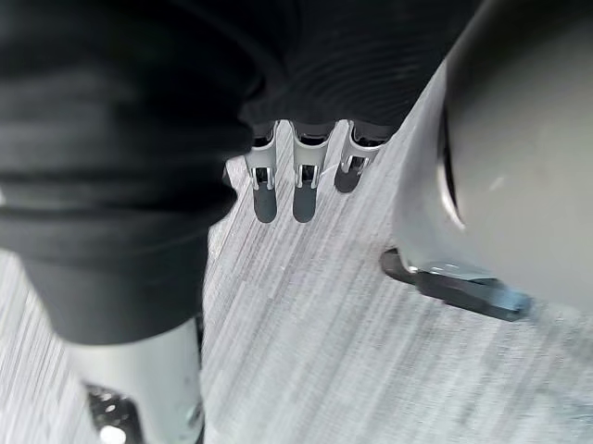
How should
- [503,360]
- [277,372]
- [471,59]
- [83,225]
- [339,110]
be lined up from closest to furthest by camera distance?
[83,225], [339,110], [471,59], [503,360], [277,372]

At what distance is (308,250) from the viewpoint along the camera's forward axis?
621 millimetres

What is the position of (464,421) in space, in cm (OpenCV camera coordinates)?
(30.3, 32.9, 47.5)

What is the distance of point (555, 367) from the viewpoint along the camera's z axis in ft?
1.414

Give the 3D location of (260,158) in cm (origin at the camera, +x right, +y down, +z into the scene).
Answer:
(-1.4, -3.7, 14.3)

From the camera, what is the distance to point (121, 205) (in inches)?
1.74

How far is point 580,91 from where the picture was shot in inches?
2.83

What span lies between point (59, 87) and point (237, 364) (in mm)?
735

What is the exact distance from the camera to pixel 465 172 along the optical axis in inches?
4.54

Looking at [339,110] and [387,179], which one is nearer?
[339,110]

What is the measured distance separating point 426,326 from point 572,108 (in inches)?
20.24

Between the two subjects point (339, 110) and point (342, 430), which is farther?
point (342, 430)

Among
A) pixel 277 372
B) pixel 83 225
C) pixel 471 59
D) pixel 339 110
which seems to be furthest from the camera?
pixel 277 372

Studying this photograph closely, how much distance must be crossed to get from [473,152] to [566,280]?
5.6cm

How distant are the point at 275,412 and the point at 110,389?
68.0 centimetres

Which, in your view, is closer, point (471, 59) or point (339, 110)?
point (339, 110)

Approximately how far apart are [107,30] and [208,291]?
0.765 meters

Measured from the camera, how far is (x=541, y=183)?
0.086 meters

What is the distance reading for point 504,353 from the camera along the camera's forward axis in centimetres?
46.1

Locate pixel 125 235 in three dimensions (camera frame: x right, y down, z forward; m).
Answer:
(-0.027, 0.001, 0.046)

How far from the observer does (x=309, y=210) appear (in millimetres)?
188

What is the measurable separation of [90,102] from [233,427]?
80.8 centimetres

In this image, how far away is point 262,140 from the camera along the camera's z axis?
13.0cm
